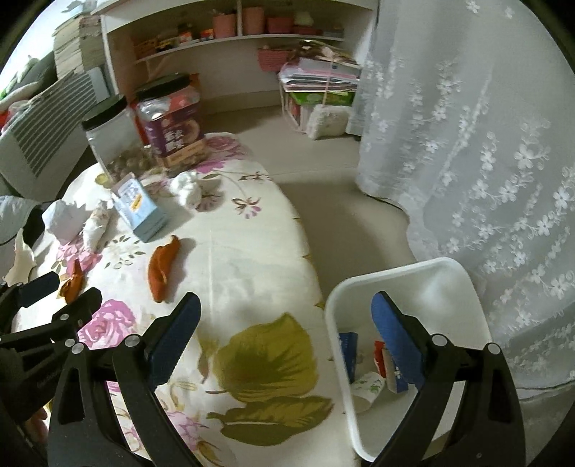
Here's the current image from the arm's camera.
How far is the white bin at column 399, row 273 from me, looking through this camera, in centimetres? 25.2 cm.
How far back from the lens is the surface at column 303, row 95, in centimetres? 77.1 cm.
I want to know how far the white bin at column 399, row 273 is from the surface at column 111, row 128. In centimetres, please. 48.4 cm.
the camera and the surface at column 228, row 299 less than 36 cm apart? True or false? True.
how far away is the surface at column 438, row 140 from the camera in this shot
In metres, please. 0.425 m.
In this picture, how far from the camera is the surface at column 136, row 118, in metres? 0.295 m.
